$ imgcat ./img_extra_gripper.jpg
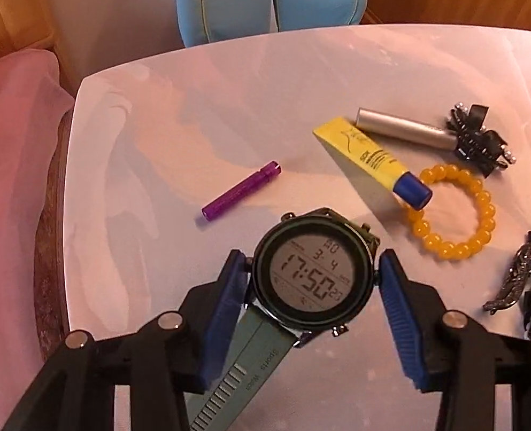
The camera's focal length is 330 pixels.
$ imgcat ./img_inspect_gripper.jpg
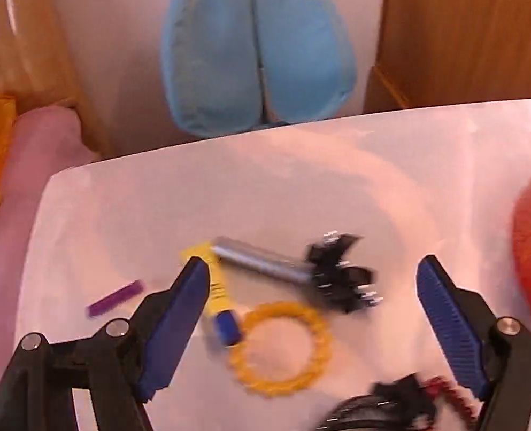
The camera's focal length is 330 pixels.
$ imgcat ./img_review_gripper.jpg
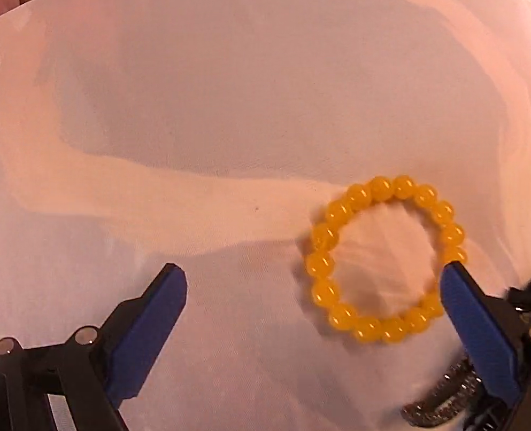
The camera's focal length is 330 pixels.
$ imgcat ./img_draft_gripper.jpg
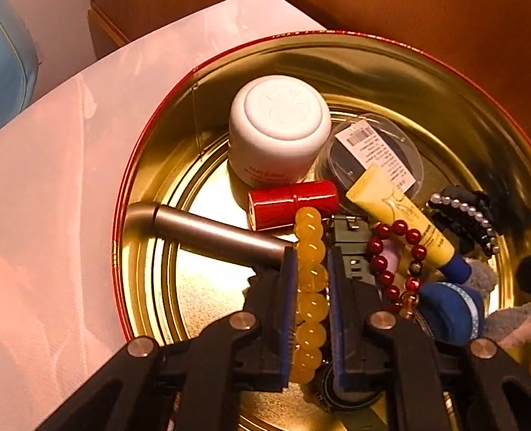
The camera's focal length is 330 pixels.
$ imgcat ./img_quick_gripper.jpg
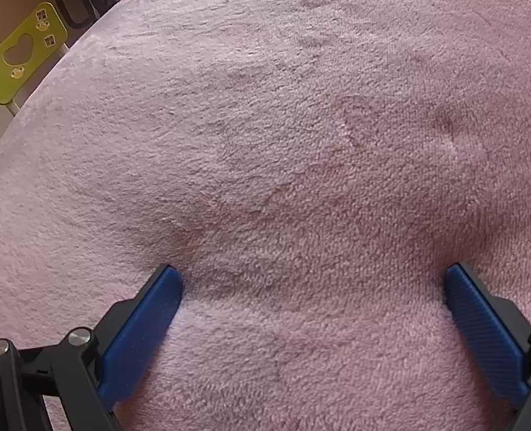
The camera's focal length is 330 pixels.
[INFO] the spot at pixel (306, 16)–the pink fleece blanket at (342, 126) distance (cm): 8.6
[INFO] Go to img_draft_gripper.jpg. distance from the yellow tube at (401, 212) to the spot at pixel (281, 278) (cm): 11.4
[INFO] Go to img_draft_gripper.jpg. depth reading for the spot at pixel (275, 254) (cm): 18.9
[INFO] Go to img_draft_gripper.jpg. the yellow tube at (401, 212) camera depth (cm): 18.5
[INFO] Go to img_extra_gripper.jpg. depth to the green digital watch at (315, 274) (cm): 11.9
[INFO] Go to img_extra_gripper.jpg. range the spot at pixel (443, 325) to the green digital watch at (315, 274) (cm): 5.4
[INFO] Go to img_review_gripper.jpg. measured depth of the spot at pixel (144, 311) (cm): 9.0
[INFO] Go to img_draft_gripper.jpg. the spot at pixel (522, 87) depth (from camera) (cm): 21.8
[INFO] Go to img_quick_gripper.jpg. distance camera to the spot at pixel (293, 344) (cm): 8.6
